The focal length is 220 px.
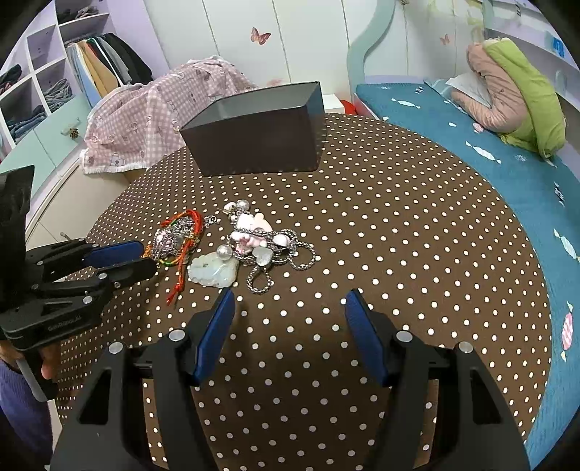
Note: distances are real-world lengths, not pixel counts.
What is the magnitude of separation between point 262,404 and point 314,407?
0.093 ft

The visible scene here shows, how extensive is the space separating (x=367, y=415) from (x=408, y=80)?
169.3 centimetres

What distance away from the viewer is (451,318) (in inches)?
3.99

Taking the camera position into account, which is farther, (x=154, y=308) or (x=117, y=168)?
(x=117, y=168)

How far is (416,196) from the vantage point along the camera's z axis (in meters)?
0.17

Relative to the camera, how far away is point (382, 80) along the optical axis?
1111 mm

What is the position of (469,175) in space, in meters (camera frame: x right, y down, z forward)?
(0.182, -0.061, 0.166)

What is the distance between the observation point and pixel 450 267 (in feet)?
0.40

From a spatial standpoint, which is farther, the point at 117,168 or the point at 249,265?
the point at 117,168

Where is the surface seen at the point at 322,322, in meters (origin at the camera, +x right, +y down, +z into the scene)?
(0.019, 0.050, 0.123)

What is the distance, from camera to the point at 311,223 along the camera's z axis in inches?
6.74

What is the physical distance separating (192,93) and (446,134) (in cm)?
108.6

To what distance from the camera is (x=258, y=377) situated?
10.8 centimetres

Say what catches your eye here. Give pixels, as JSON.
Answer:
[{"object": "teal cover", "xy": [508, 174]}, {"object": "heavier rope chain", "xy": [286, 250]}]

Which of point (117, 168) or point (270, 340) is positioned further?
point (117, 168)

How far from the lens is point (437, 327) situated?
102 millimetres

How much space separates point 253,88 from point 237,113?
3.604 ft

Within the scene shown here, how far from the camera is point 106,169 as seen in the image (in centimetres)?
72.1
